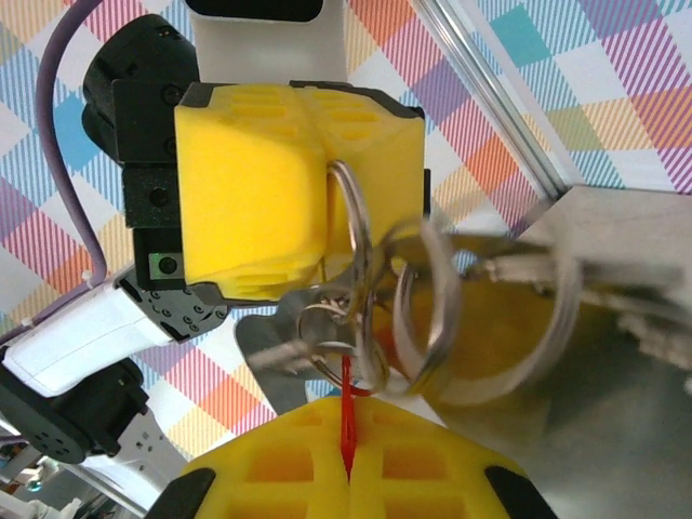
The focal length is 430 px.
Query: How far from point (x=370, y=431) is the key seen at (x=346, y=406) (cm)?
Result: 0.7 cm
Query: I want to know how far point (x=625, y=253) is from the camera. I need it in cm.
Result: 58.8 cm
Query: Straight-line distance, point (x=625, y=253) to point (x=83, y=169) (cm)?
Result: 83.7 cm
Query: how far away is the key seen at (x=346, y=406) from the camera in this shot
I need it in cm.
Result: 7.9 cm
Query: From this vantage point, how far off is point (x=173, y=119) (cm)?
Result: 12.5 cm
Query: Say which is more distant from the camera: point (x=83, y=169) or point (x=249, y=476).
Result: Point (x=83, y=169)
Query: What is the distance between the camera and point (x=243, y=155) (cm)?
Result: 6.9 cm
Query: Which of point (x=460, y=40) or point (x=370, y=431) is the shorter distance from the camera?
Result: Point (x=370, y=431)
